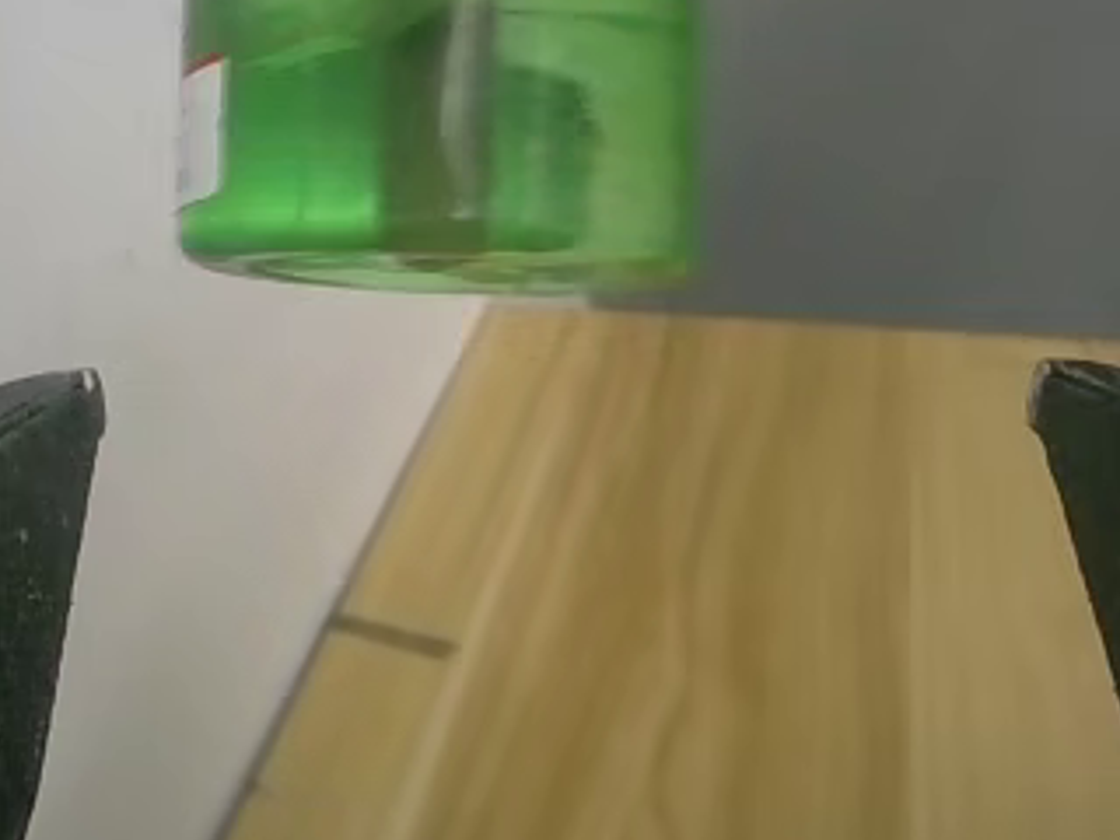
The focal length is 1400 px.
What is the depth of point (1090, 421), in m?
0.10
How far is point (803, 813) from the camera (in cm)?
38.4
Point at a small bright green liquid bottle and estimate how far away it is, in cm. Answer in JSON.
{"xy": [442, 8], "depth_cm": 9.6}
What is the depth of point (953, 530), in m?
0.48
